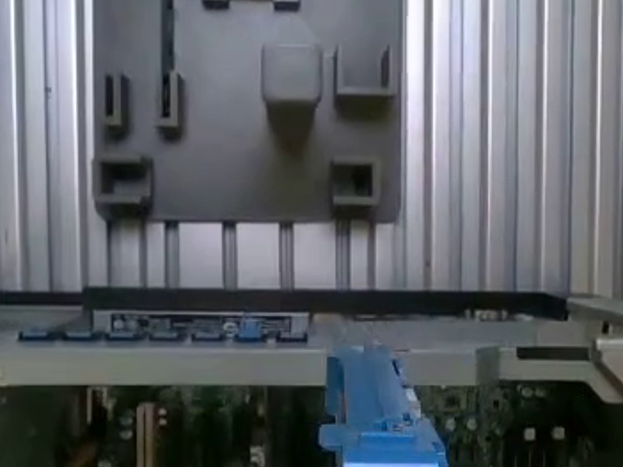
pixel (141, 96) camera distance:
0.473 m
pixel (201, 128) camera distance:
0.478 m
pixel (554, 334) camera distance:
0.342 m
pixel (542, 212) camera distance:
0.491 m
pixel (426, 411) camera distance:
0.467 m
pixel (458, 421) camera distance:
0.470 m
